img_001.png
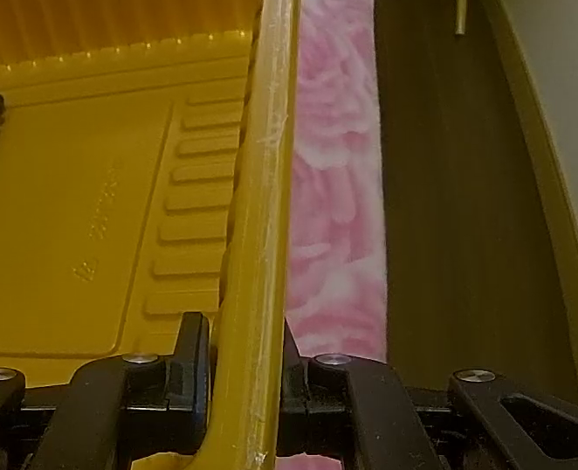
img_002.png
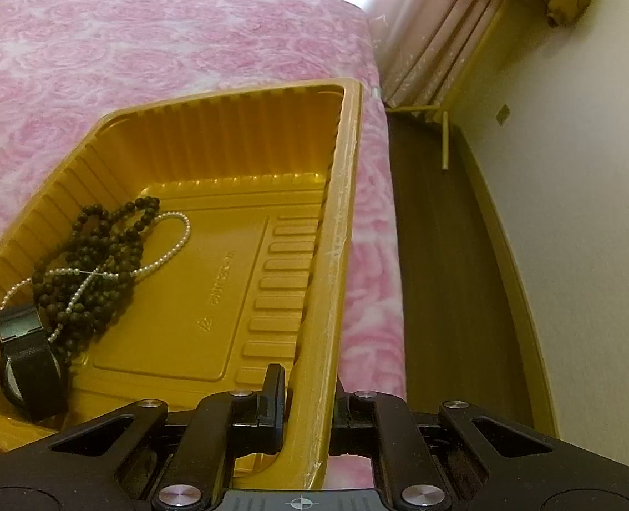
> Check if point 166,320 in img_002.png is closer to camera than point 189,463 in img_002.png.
No.
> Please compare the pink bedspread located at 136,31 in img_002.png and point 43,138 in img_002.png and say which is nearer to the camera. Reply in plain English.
Point 43,138 in img_002.png, it seems.
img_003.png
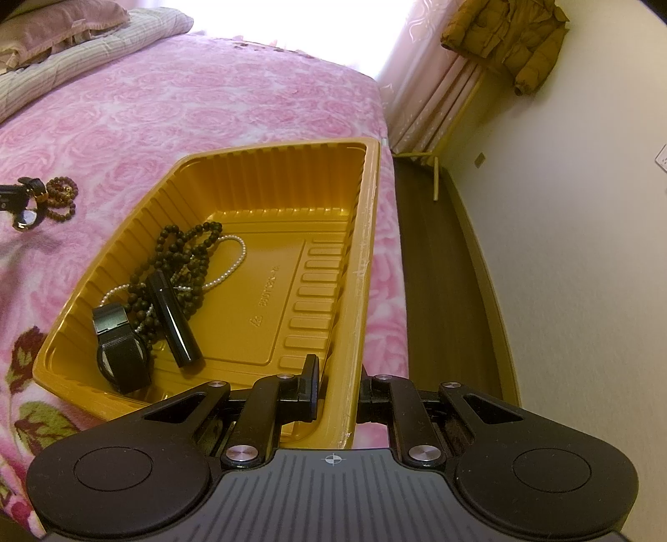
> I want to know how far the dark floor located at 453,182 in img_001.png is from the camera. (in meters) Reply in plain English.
It's 1.47 m away.
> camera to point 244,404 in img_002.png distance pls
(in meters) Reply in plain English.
Roughly 0.09 m from the viewpoint.
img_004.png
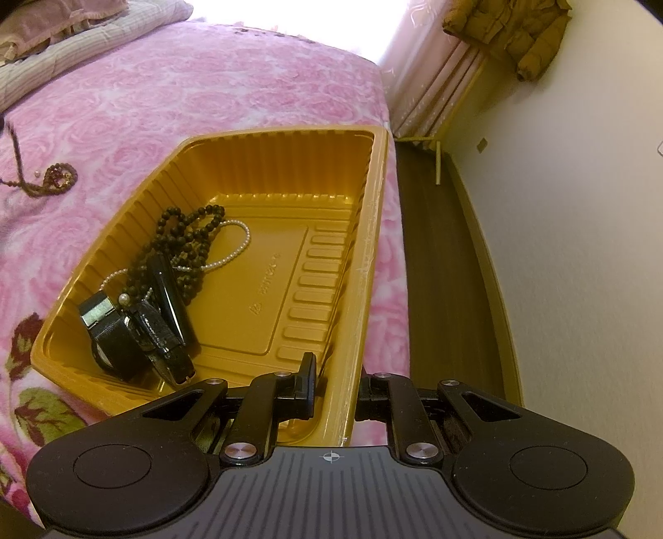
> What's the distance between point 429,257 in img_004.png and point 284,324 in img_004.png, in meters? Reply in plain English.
roughly 1.29 m
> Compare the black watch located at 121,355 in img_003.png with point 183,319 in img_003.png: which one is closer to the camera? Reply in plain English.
The black watch located at 121,355 in img_003.png is nearer.
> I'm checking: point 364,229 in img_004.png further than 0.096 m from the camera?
Yes.
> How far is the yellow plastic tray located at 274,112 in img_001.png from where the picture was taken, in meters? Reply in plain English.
The yellow plastic tray located at 274,112 in img_001.png sits about 0.15 m away.
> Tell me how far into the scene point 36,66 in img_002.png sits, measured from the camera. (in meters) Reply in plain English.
I'd estimate 0.43 m.
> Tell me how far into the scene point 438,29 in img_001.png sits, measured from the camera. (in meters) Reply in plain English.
Around 1.83 m.
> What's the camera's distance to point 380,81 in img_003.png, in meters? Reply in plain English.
Its depth is about 1.57 m.
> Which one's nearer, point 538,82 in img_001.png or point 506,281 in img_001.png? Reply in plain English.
Point 506,281 in img_001.png, I think.
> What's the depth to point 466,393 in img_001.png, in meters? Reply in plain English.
Approximately 0.08 m.
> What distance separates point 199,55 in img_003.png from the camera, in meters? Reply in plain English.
I'd say 0.74 m.
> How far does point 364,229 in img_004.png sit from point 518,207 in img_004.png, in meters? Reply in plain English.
Looks like 1.45 m.
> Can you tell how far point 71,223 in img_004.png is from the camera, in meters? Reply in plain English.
About 0.24 m from the camera.
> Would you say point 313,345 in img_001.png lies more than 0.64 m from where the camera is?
No.
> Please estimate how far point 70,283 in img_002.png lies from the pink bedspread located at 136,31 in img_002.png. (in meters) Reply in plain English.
approx 0.56 m
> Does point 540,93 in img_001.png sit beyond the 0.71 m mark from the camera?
Yes.
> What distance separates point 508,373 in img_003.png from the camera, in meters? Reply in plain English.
It's about 1.12 m away.
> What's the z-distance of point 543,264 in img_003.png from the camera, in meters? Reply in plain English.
About 1.08 m from the camera.
